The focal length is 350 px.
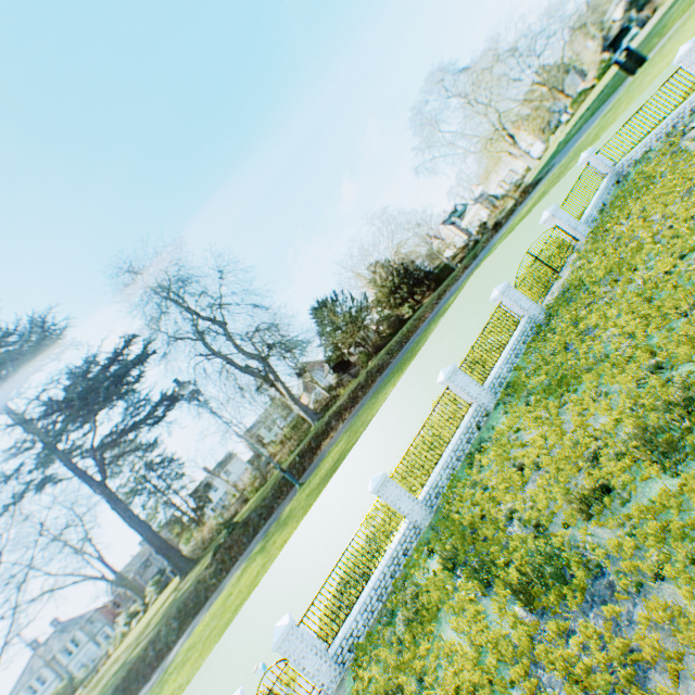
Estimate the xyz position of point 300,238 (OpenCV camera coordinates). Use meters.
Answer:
(-8.64, -19.97, 63.59)

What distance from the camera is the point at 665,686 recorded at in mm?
4227

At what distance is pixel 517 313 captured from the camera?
655 inches

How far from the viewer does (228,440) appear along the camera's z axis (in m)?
65.2

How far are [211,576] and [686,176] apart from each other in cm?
7377

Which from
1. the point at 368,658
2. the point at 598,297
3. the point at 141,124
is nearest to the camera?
the point at 368,658

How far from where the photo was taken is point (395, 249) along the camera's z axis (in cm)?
6388

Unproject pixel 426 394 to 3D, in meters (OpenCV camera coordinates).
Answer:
(6.39, 3.84, 28.22)

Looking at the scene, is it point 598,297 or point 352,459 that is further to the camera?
point 352,459

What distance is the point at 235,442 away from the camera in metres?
65.5

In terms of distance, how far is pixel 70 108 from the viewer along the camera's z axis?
47000 millimetres

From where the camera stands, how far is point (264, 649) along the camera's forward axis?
20844mm

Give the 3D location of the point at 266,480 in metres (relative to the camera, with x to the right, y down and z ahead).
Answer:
(-15.23, 25.05, 65.44)

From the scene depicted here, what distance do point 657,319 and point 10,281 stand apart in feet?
231

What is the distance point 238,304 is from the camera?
6481 centimetres

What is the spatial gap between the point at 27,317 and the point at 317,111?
54.1m

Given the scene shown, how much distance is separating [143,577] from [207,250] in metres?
55.0

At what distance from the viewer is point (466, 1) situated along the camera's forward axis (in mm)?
45656

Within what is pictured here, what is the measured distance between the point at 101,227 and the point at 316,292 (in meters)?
35.5

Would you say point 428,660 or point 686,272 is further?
point 686,272

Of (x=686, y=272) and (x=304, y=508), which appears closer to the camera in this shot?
(x=686, y=272)

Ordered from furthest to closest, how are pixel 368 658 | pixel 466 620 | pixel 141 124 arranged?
pixel 141 124, pixel 368 658, pixel 466 620

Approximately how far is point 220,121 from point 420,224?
36.0 metres
